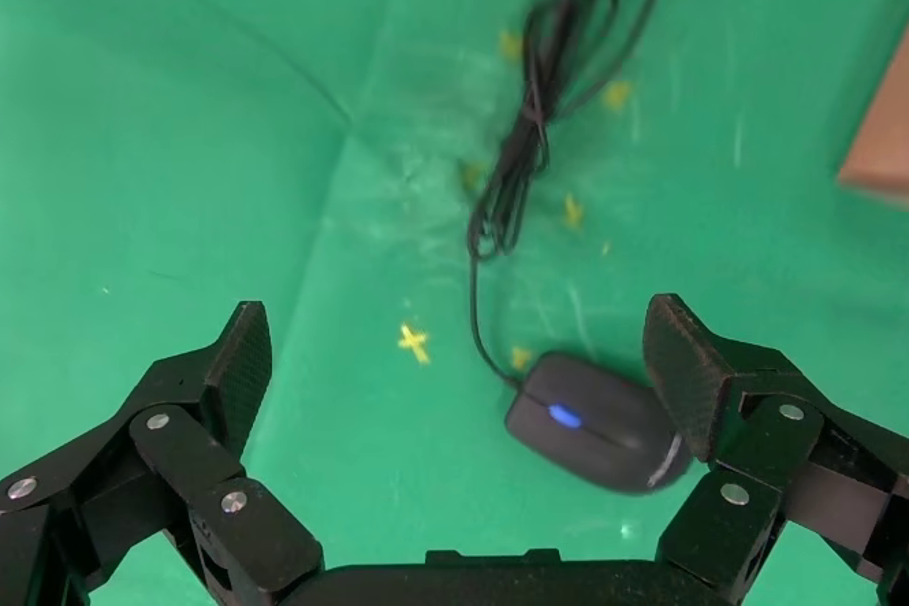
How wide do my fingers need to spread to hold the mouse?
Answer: It measures about 5 centimeters.
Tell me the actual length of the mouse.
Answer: Maybe 9 centimeters.
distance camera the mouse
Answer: Close to 29 centimeters.
